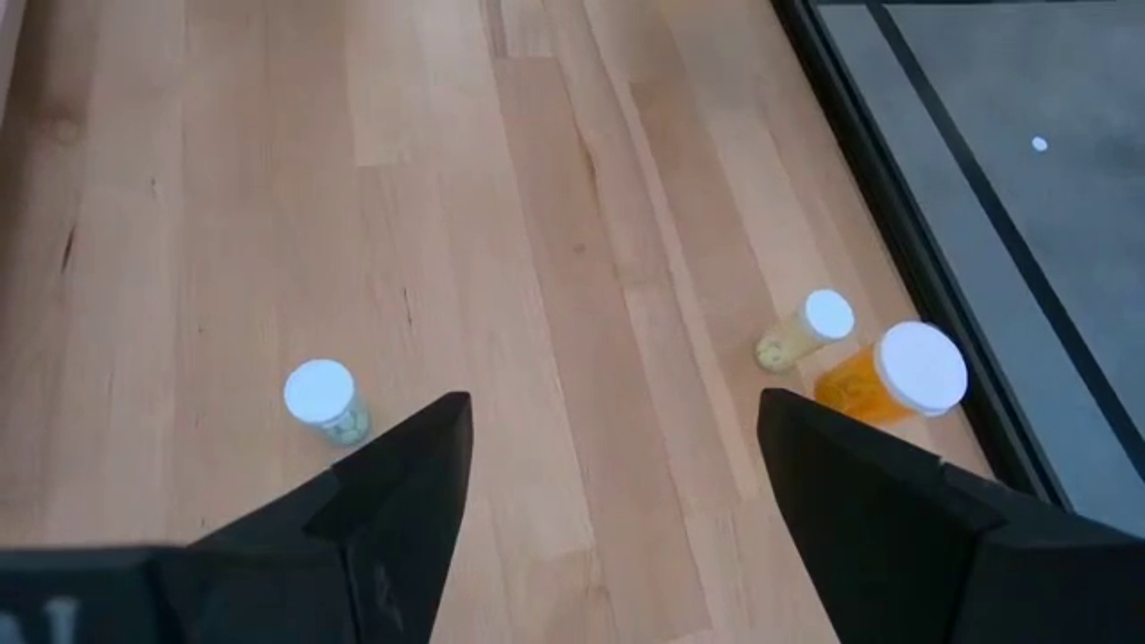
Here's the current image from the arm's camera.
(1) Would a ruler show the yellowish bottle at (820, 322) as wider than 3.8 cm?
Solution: no
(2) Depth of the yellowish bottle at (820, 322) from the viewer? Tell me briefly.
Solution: 28.7 cm.
